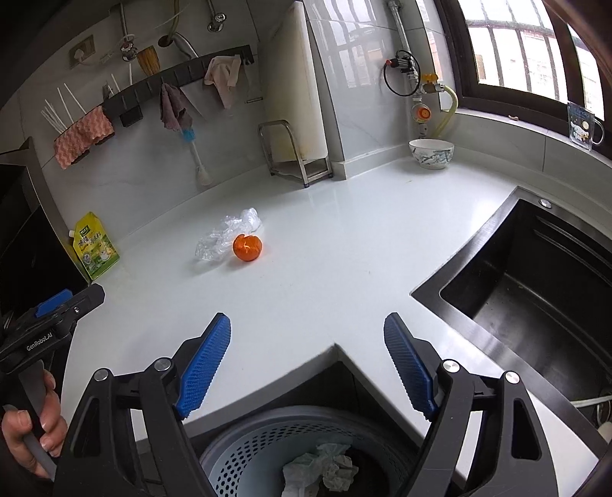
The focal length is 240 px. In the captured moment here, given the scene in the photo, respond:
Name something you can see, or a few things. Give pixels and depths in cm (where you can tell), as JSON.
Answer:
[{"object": "bowl", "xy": [432, 152], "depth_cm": 43.8}, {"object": "grey perforated trash bin", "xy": [244, 455]}, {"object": "black sink", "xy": [536, 291]}]

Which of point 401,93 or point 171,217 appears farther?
point 171,217

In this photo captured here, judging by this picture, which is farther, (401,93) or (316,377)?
(401,93)

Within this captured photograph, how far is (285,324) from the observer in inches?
9.77

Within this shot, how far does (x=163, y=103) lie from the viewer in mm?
392

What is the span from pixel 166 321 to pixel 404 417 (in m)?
0.316

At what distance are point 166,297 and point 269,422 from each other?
0.251 m

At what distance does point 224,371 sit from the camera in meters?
0.213

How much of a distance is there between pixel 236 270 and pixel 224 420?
8.45 inches

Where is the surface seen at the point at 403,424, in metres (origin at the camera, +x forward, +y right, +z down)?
(0.147, 0.079, 0.134)

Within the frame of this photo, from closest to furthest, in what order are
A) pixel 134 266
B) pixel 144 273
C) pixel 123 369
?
pixel 123 369 < pixel 144 273 < pixel 134 266

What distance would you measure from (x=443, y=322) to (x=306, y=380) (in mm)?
153

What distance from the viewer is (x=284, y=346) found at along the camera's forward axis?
22.5 centimetres

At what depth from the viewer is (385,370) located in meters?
0.181

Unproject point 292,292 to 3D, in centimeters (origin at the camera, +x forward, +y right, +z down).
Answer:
(28.3, -1.8, 3.7)

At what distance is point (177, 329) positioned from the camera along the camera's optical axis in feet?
0.895

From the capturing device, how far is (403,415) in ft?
0.477

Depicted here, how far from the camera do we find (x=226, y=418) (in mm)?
194
